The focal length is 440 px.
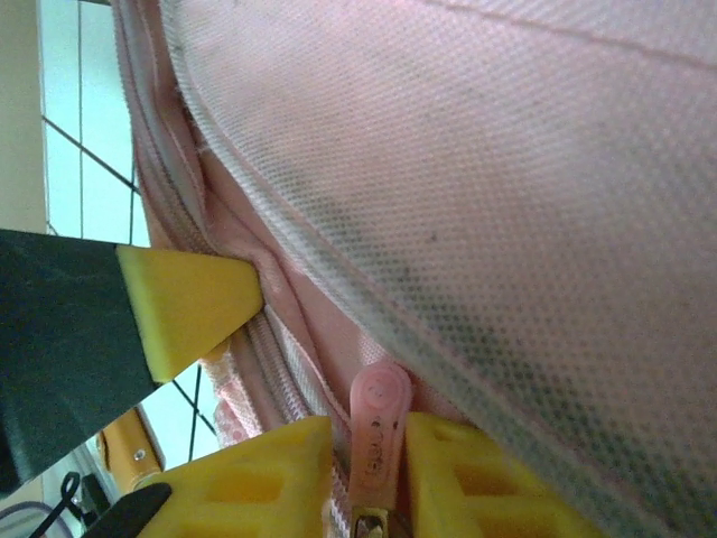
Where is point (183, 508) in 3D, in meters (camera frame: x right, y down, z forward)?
(-0.024, 0.032, 0.059)

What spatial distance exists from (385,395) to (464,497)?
0.122 ft

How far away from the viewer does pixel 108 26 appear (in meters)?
0.268

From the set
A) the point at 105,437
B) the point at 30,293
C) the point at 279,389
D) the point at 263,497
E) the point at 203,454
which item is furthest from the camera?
the point at 105,437

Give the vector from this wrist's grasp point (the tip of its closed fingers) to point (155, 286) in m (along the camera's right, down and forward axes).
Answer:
(-0.051, -0.031, 0.012)

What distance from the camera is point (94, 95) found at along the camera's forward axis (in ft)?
0.981

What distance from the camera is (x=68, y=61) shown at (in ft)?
1.067

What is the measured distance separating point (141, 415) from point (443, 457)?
12.15 inches

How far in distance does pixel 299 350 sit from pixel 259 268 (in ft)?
0.094

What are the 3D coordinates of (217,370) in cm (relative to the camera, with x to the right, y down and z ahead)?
(-4.3, 2.9, 13.4)

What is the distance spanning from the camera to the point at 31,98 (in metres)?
0.398

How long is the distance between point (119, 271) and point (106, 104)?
24.1 centimetres

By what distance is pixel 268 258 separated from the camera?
133 millimetres

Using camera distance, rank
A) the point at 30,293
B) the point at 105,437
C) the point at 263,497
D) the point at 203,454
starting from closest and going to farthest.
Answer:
1. the point at 263,497
2. the point at 30,293
3. the point at 203,454
4. the point at 105,437

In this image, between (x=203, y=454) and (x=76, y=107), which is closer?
(x=203, y=454)

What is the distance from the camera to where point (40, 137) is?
15.95 inches

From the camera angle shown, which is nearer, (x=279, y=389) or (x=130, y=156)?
(x=279, y=389)

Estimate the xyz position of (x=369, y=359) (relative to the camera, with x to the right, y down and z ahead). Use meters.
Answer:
(0.003, 0.021, 0.107)

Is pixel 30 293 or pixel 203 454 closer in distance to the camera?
pixel 30 293

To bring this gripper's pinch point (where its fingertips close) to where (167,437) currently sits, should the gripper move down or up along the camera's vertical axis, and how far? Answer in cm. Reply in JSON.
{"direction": "down", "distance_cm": 7.4}

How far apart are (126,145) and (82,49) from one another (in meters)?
0.095

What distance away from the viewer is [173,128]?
15.2 centimetres

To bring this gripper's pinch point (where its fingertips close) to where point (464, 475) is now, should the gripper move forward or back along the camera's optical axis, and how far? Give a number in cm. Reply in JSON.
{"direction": "back", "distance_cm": 2.3}

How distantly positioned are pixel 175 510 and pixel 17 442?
0.061 metres

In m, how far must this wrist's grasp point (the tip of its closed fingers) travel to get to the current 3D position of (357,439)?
0.005

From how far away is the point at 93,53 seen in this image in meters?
0.290

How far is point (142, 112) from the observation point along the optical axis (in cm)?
15.2
